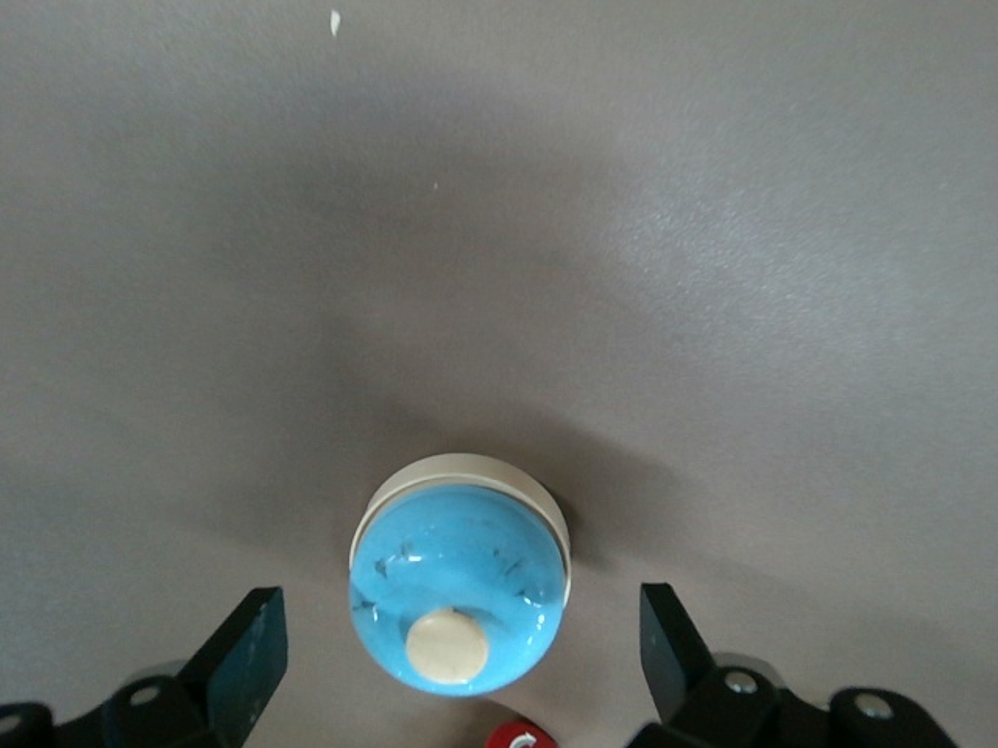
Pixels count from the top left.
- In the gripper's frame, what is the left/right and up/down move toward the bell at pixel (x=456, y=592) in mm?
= 1 to the left, 10 up
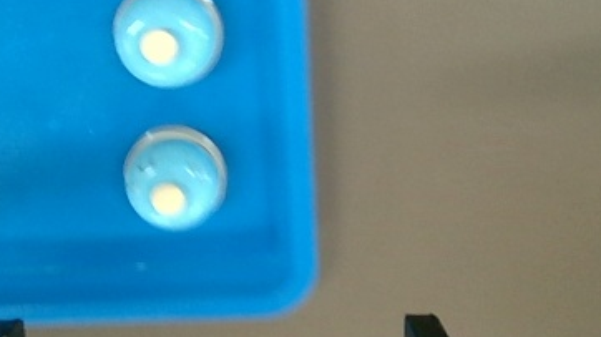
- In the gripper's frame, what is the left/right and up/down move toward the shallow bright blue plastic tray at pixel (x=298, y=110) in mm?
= 37 to the right, 25 up
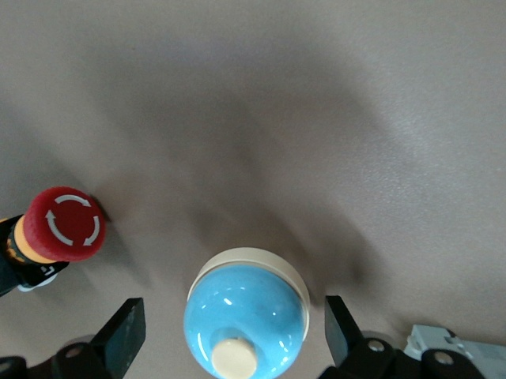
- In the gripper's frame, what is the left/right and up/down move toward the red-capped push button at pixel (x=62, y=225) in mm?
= 79 to the left, 46 up
